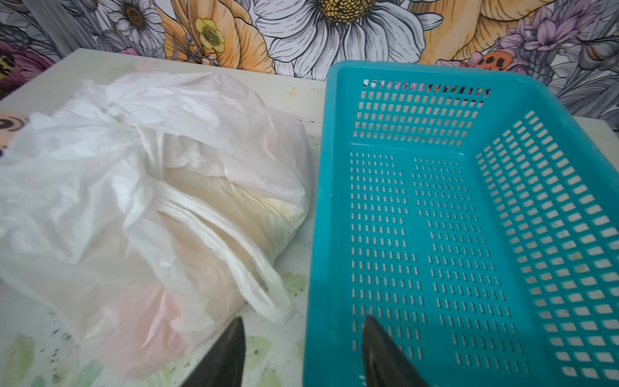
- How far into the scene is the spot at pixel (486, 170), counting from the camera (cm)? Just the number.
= 30.9
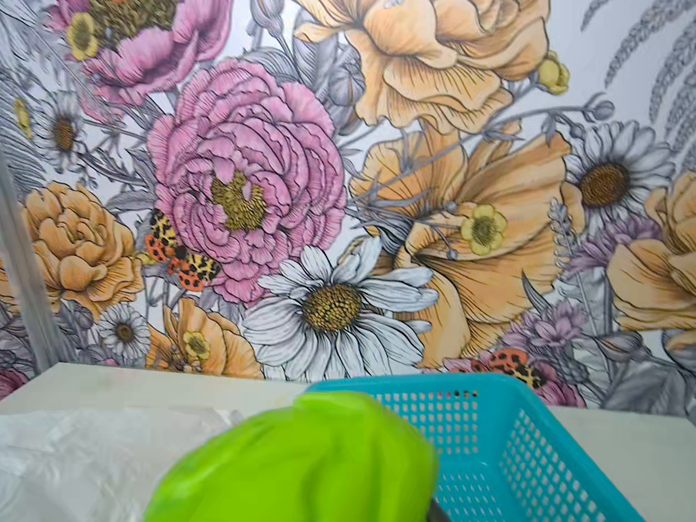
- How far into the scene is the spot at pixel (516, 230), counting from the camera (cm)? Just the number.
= 56.0
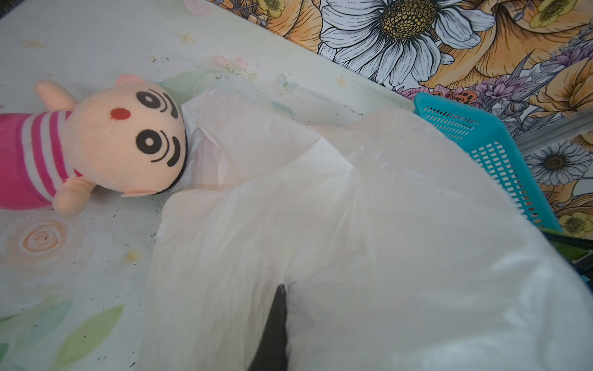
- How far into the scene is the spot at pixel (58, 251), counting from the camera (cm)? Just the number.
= 20.5
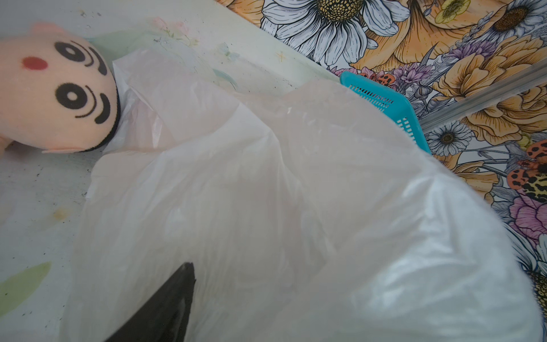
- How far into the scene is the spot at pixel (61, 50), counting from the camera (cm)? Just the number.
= 18.1
